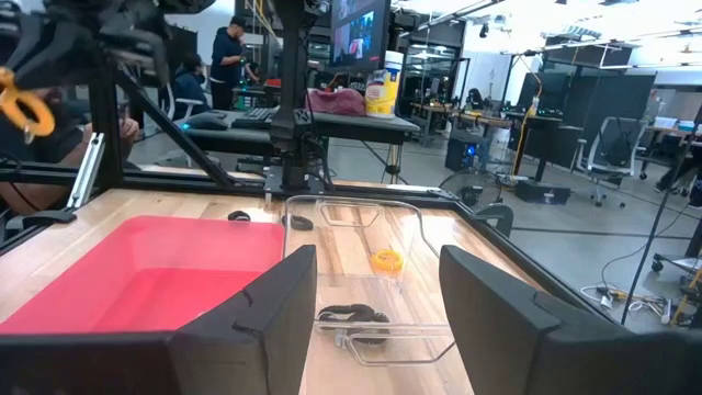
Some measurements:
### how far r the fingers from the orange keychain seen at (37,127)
Right now, the orange keychain seen at (37,127) is 0.391 m from the gripper tips.

